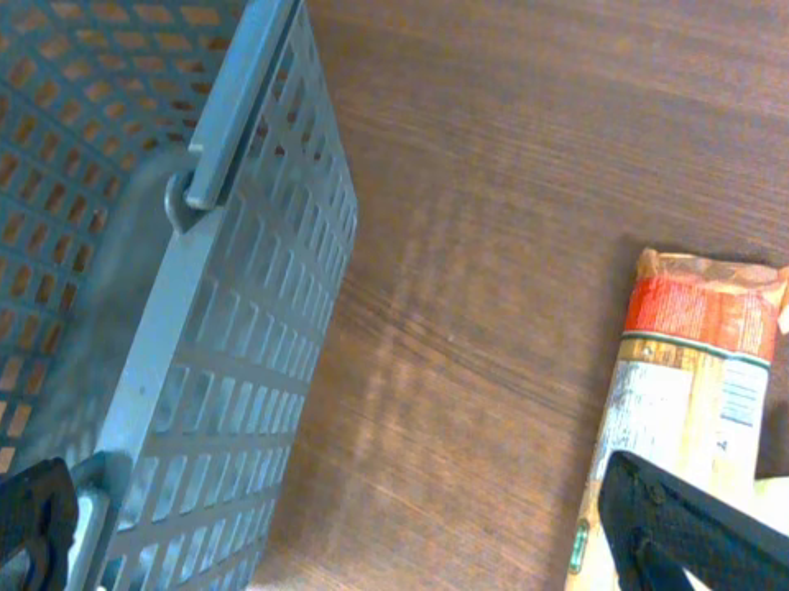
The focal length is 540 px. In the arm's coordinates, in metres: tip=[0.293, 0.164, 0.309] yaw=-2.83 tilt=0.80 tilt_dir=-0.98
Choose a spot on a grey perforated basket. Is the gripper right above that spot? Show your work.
Grey perforated basket: at (46, 327)
Where the gripper would land: (460, 472)
Offset right in the image ≈ -0.328 m
Offset up in the image ≈ 0.112 m
Image right, in the arm's axes = (cos(yaw), sin(yaw)) = (cos(-2.83), sin(-2.83)) = (-0.952, -0.307)
Image up, in the arm's axes = (-sin(yaw), cos(yaw)) = (0.307, -0.952)
Move = offset right · image right + offset up · image up = -0.328 · (-0.952, -0.307) + 0.112 · (0.307, -0.952) = (0.347, -0.006) m
New position = tip + move = (0.293, 0.164) + (0.347, -0.006) = (0.640, 0.158) m
Length of the move = √(0.347² + (-0.006)²) = 0.347 m
Lined up (within 0.02 m)? 0.347 ≥ 0.02, so no
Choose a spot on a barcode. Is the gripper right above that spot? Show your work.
Barcode: at (743, 375)
Where the gripper would land: (460, 472)
Offset right in the image ≈ 0.179 m
Offset up in the image ≈ 0.058 m
Image right, in the arm's axes = (cos(yaw), sin(yaw)) = (cos(-2.83), sin(-2.83)) = (-0.952, -0.307)
Image up, in the arm's axes = (-sin(yaw), cos(yaw)) = (0.307, -0.952)
Move = offset right · image right + offset up · image up = 0.179 · (-0.952, -0.307) + 0.058 · (0.307, -0.952) = (-0.153, -0.110) m
New position = tip + move = (0.293, 0.164) + (-0.153, -0.110) = (0.140, 0.054) m
Length of the move = √((-0.153)² + (-0.110)²) = 0.188 m
Lined up (within 0.02 m)? 0.188 ≥ 0.02, so no
